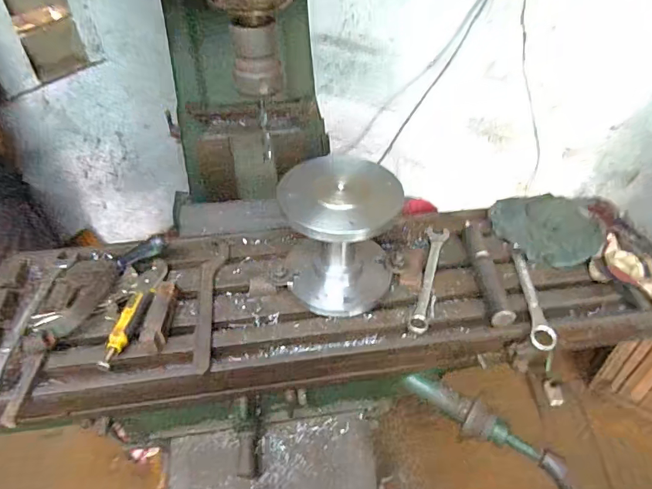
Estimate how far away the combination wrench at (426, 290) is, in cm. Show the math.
Edges: (438, 232), (417, 334)
Actual size across the line of sight ≈ 16.2 cm
Size in the image = sqrt((438 - 417)^2 + (334 - 232)^2) = 104 px
Focal length ≈ 440 px
Depth = focal length * actual size / size in the image = 440 * 16.2 / 104 = 68.5 cm
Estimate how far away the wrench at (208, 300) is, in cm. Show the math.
Edges: (218, 242), (196, 373)
Actual size across the line of sight ≈ 19.4 cm
Size in the image = sqrt((218 - 196)^2 + (373 - 242)^2) = 133 px
Depth = focal length * actual size / size in the image = 440 * 19.4 / 133 = 64.2 cm
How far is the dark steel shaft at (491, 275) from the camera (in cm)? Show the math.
Edges: (468, 221), (506, 326)
Actual size across the line of sight ≈ 16.9 cm
Size in the image = sqrt((506 - 468)^2 + (326 - 221)^2) = 112 px
Depth = focal length * actual size / size in the image = 440 * 16.9 / 112 = 66.4 cm
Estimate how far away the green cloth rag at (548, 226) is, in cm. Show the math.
Edges: (489, 217), (606, 239)
Actual size across the line of sight ≈ 19.9 cm
Size in the image = sqrt((606 - 489)^2 + (239 - 217)^2) = 119 px
Depth = focal length * actual size / size in the image = 440 * 19.9 / 119 = 73.6 cm
